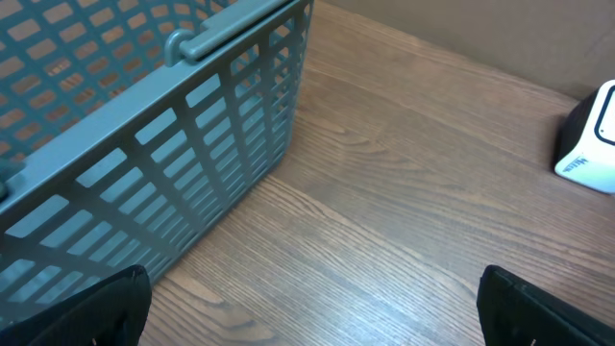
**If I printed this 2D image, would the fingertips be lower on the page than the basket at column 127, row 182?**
Yes

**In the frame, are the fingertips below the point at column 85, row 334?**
No

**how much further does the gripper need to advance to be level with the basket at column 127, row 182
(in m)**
0.097 meters

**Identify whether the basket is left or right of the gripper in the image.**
Left

